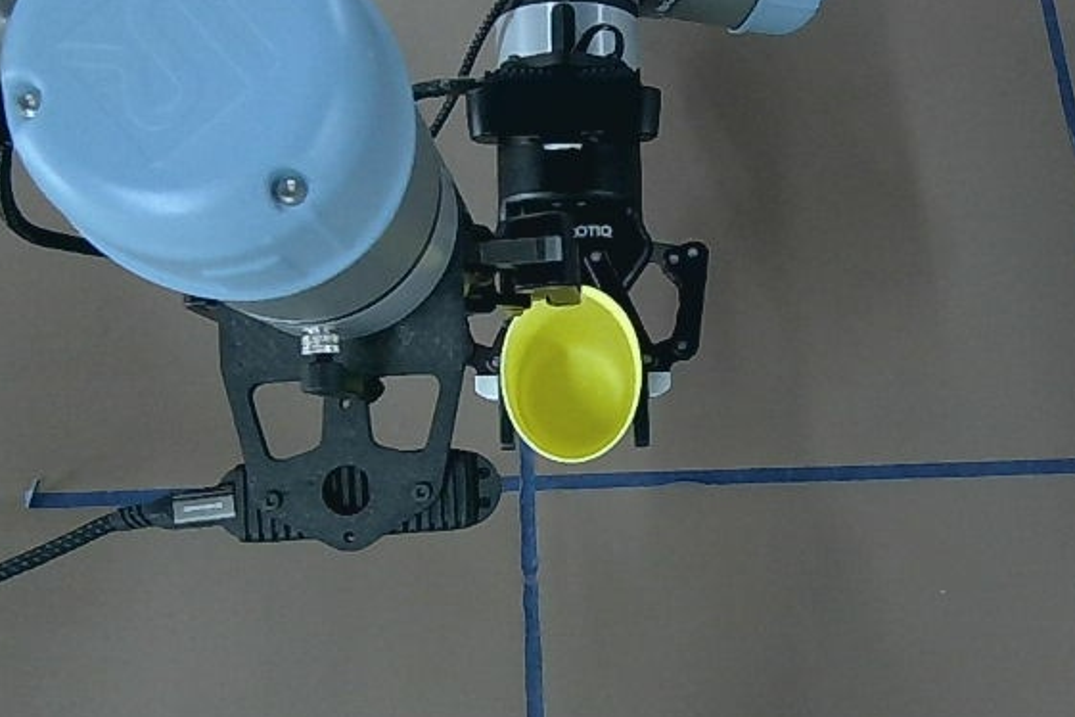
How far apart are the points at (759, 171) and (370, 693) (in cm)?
43.7
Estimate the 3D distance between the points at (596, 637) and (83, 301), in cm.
40.4
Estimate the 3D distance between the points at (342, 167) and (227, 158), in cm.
2.2
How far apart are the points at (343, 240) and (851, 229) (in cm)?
67.4
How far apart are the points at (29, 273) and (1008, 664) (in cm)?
67.7
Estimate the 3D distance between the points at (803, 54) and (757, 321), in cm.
21.9
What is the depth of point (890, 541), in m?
0.829
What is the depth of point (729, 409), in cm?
86.1
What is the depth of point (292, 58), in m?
0.255
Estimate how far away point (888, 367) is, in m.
0.881
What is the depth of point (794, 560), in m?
0.820
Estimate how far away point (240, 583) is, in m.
0.802
